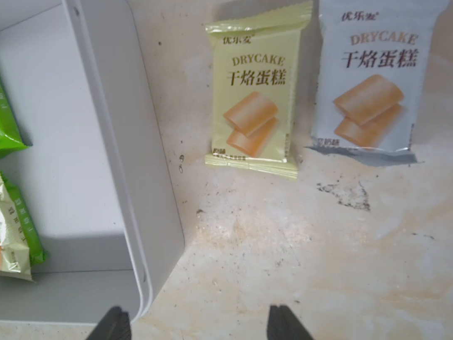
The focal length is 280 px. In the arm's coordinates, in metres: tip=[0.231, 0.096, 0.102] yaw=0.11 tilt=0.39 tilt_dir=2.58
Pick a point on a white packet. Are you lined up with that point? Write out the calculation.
White packet: at (373, 59)
Where the gripper would land: (246, 199)
Gap right in the picture ≈ 0.058 m
Gap up in the picture ≈ 0.079 m
Picture right, in the arm's axes = (cos(yaw), sin(yaw)) = (cos(0.11), sin(0.11)) = (0.994, 0.110)
Picture up, in the arm's axes = (-sin(yaw), cos(yaw)) = (-0.110, 0.994)
Move = gap right × picture right + gap up × picture up = 0.058 × (0.994, 0.110) + 0.079 × (-0.110, 0.994) = (0.049, 0.085) m
Target = tip + move = (0.231, 0.096) + (0.049, 0.085) = (0.280, 0.181) m
Distance to move = √(0.049² + 0.085²) = 0.098 m
Lined up (within 0.02 m)? 0.098 ≥ 0.02, so no
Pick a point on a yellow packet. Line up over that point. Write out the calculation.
Yellow packet: at (255, 94)
Where the gripper would land: (246, 199)
Gap right in the picture ≈ 0.005 m
Gap up in the picture ≈ 0.063 m
Picture right, in the arm's axes = (cos(yaw), sin(yaw)) = (cos(0.11), sin(0.11)) = (0.994, 0.110)
Picture up, in the arm's axes = (-sin(yaw), cos(yaw)) = (-0.110, 0.994)
Move = gap right × picture right + gap up × picture up = 0.005 × (0.994, 0.110) + 0.063 × (-0.110, 0.994) = (-0.002, 0.063) m
Target = tip + move = (0.231, 0.096) + (-0.002, 0.063) = (0.229, 0.159) m
Distance to move = √((-0.002)² + 0.063²) = 0.063 m
Lined up to begin with (within 0.02 m)? 0.063 ≥ 0.02, so no
